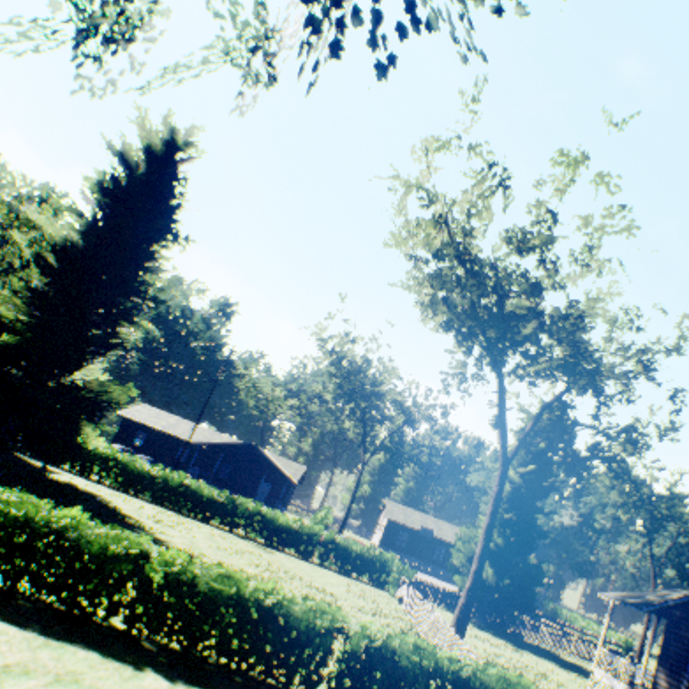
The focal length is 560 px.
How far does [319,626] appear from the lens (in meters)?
11.6

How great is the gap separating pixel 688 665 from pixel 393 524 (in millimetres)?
50820

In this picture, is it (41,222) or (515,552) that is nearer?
(41,222)

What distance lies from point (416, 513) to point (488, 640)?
1737 inches

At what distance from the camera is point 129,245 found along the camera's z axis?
31436 mm

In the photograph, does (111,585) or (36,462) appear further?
(36,462)

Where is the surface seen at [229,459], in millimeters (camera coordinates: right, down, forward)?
(-12686, 13594, 66849)

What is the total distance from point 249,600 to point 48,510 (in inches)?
190

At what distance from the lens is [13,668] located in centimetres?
903

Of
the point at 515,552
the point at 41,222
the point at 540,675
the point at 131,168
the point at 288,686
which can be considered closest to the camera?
the point at 288,686

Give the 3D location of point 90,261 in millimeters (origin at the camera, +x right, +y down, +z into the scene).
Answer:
(-12638, -3994, 31753)

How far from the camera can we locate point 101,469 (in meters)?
37.1

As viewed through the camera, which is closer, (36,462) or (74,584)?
(74,584)

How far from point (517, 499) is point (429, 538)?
34749mm

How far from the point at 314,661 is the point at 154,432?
5898cm

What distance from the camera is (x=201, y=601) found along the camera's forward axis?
1180 cm

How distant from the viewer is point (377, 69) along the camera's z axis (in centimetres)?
726

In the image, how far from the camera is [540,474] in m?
37.0

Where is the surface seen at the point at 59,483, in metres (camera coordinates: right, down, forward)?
(-13.92, 7.16, 30.11)

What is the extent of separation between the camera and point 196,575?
1211cm

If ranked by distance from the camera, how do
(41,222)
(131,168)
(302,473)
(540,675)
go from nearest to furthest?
1. (540,675)
2. (41,222)
3. (131,168)
4. (302,473)

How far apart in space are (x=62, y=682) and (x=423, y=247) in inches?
872

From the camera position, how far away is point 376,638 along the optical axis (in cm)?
1164
